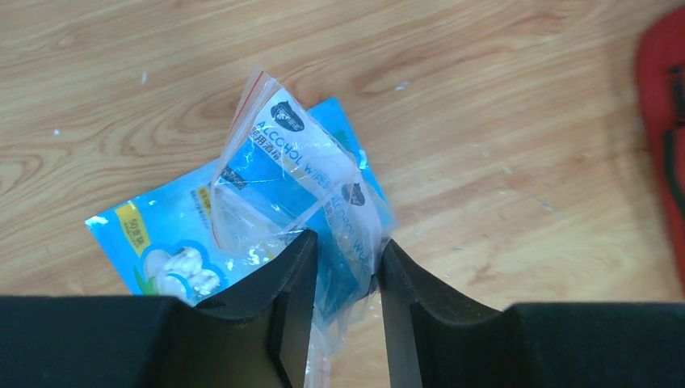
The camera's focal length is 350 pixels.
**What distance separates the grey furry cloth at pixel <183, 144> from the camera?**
This photo doesn't show any grey furry cloth.

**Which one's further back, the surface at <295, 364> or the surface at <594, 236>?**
the surface at <594, 236>

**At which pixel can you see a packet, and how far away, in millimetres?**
<154, 243>, 218 millimetres

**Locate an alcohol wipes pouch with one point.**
<283, 162>

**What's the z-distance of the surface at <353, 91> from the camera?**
around 231 millimetres

